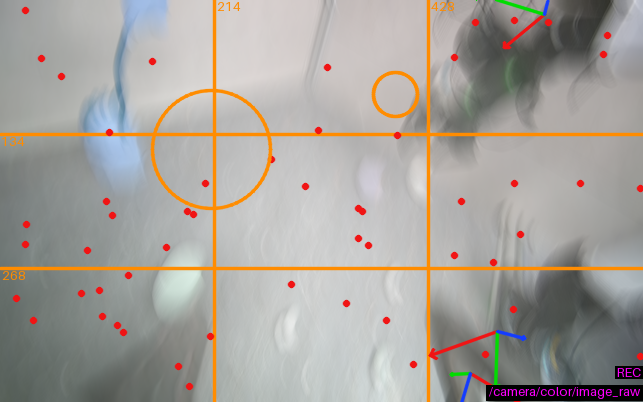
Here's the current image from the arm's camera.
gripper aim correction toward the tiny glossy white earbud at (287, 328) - 4 centimeters left, 18 centimeters down
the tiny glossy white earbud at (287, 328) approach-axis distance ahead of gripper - 12 centimeters
